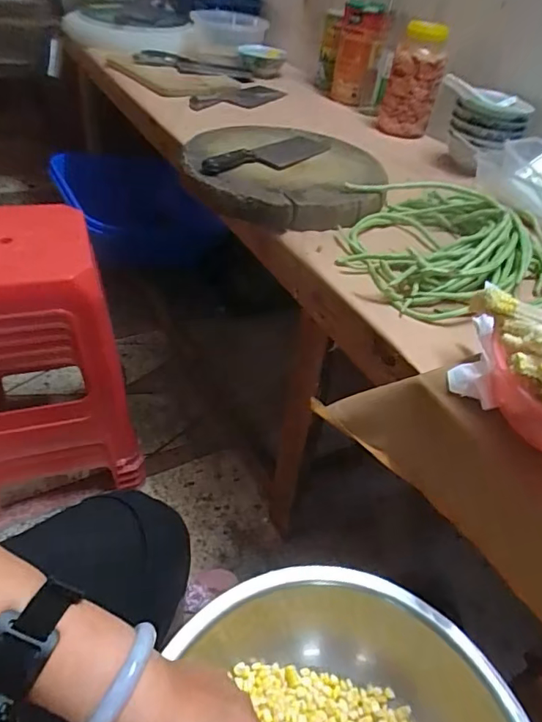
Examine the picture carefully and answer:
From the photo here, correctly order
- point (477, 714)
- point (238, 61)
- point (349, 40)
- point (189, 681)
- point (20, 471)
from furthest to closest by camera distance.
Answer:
point (238, 61) > point (349, 40) > point (20, 471) > point (477, 714) > point (189, 681)

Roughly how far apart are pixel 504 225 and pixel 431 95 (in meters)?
0.63

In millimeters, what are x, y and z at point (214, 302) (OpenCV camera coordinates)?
(-191, -199, 1689)

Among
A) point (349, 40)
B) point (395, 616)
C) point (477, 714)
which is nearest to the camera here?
point (395, 616)

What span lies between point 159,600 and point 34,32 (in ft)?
5.66

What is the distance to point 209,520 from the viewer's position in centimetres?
116.6

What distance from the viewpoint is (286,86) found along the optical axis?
146.8cm

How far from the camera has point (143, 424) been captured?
1343 mm

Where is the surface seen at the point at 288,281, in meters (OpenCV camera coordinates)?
(0.027, -0.127, 0.789)

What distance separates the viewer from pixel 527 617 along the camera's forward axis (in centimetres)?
105.0

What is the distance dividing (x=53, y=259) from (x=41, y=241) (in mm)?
69

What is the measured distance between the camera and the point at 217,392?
140.1 centimetres

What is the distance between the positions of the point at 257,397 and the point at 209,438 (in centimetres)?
17.3

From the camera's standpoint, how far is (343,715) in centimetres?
49.9

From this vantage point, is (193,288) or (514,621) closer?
(514,621)

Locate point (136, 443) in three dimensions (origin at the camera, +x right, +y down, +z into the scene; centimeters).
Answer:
(-30.1, 18.5, 110.9)

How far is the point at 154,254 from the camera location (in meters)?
1.63

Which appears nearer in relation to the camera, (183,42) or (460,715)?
(460,715)

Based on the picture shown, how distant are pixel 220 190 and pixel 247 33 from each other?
1.06 m

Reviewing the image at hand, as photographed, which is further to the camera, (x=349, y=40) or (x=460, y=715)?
(x=349, y=40)

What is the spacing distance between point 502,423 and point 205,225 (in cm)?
124.4

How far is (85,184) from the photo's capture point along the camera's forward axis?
1538mm

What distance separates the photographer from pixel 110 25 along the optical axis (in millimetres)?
1433
